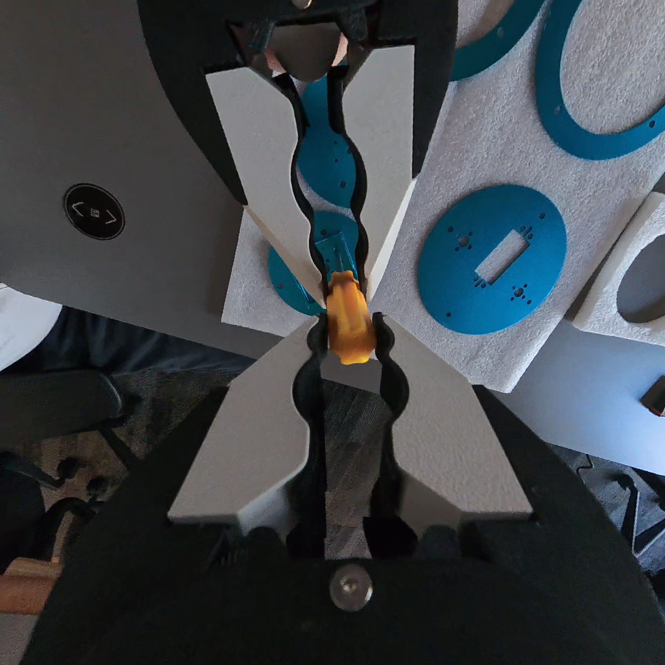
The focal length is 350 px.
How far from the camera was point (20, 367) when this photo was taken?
432 mm

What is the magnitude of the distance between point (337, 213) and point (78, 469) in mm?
1497

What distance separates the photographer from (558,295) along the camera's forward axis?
285 millimetres

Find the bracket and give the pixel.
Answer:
(332, 250)

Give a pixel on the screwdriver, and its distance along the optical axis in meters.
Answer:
(348,346), 0.126 meters

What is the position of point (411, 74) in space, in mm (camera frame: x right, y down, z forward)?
(27, -84, 116)

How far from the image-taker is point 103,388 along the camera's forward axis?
43.3cm

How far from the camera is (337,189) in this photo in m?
0.237

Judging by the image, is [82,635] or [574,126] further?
[574,126]

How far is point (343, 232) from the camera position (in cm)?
25.1

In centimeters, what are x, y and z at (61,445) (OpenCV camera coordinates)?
(-91.5, 39.2, 124.4)

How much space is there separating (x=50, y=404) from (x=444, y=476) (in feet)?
1.662

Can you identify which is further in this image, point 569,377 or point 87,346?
point 87,346

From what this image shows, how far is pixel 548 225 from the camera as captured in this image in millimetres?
255

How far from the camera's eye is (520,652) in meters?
0.041

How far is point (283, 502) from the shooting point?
0.223 ft

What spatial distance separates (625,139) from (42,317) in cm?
49.5

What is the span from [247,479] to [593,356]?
14.74 inches

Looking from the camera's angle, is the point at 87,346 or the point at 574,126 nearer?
the point at 574,126
